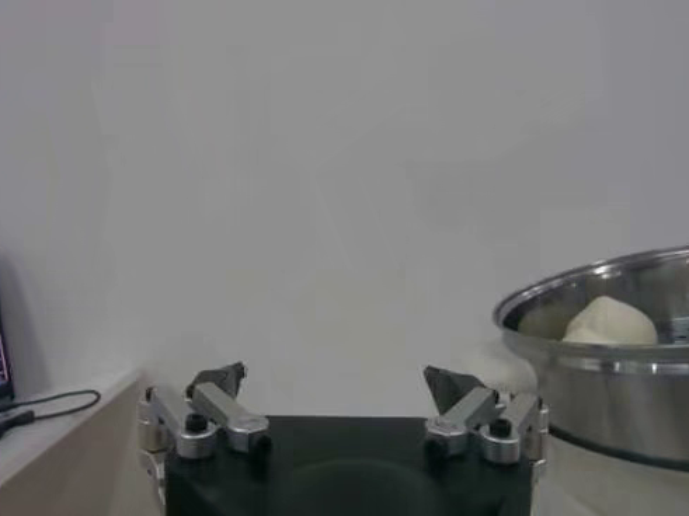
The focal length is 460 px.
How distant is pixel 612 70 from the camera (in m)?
0.67

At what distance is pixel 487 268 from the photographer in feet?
2.27

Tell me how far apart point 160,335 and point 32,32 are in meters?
0.51

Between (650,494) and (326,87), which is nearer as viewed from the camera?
(650,494)

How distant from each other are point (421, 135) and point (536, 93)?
0.17 meters

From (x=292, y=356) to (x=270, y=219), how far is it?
0.21 meters

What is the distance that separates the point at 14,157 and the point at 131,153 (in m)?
0.19

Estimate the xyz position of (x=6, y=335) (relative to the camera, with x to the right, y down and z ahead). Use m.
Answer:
(-0.533, 0.123, 0.691)

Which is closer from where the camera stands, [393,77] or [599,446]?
[599,446]

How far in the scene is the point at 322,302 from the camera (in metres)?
0.70

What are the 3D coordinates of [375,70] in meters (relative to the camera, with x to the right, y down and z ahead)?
(0.044, -0.273, 0.676)

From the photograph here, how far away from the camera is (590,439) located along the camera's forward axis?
0.31m

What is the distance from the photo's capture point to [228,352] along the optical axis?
0.70m

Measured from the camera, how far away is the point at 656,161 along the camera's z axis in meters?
0.68

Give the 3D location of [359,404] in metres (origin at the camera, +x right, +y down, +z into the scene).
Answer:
(0.023, 0.223, 0.705)

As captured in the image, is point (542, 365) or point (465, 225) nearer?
point (542, 365)

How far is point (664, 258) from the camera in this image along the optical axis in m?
0.47

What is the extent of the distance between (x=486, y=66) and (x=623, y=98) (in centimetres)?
19.9

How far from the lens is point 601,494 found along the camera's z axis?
321mm

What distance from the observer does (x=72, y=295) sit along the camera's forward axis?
694 millimetres

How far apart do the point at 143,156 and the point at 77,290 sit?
0.23m
